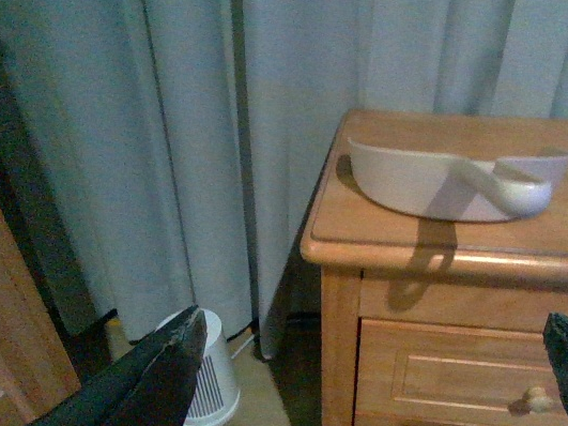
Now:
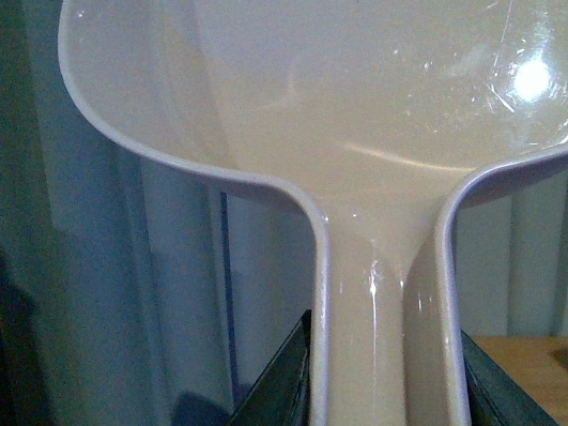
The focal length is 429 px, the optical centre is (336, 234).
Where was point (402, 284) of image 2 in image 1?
moved
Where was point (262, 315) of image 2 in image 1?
[282, 87]
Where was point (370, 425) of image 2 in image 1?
moved
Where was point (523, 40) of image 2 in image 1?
out of view
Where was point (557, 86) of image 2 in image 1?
out of view
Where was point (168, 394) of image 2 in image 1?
[178, 171]
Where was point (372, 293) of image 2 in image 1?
moved
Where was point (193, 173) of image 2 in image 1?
out of view
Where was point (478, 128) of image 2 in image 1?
out of view
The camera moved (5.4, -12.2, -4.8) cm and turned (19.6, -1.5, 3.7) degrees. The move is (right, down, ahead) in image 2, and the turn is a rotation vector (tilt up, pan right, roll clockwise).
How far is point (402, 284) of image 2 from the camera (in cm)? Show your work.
Match in image 1: it moved, so can't triangulate
Depth ≈ 9.6 cm
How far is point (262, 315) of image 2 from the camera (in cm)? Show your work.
Match in image 1: (282, 87)
Lens distortion: small
With the camera's turn undone = (282, 87) rotated by (-19.6, 1.5, -3.7) degrees = (292, 242)
Disparity in y = 242 − 315 = -73 px
Pixels from centre = 242 − 234 = 8 px
Depth = (focal length × move down − pixels from centre × move ahead) ÷ disparity = (429 × (-12.2) − 8 × (-4.8)) ÷ (-73) = (-5233.8 − (-38.4)) ÷ (-73) = -5195.4 ÷ (-73) = 71.2 cm
